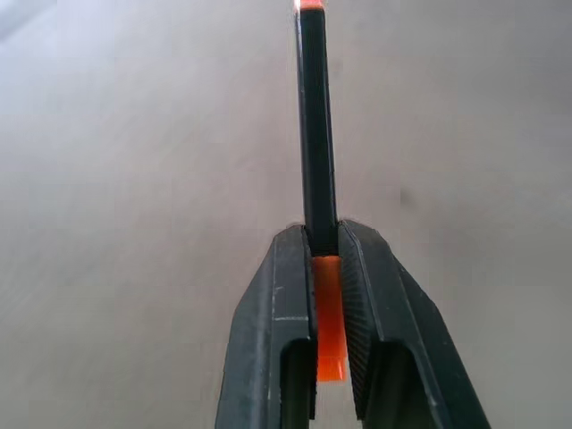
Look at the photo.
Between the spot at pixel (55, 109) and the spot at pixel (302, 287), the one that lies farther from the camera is the spot at pixel (55, 109).
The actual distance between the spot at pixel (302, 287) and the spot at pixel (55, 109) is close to 5 inches.
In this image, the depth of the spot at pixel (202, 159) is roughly 5 inches.
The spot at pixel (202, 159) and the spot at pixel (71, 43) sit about 3 inches from each other.
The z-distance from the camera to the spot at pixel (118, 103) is 6 inches.
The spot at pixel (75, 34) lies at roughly 6 inches from the camera.
